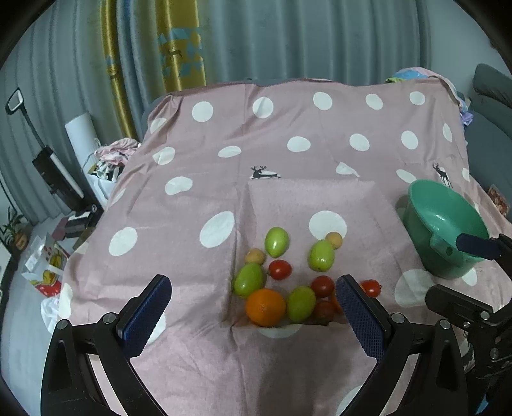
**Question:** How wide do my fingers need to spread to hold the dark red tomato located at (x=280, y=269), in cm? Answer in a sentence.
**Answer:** The width of the dark red tomato located at (x=280, y=269) is 3.1cm.

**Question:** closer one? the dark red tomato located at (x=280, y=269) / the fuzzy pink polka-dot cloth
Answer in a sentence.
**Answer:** Out of the dark red tomato located at (x=280, y=269) and the fuzzy pink polka-dot cloth, closest to the camera is the dark red tomato.

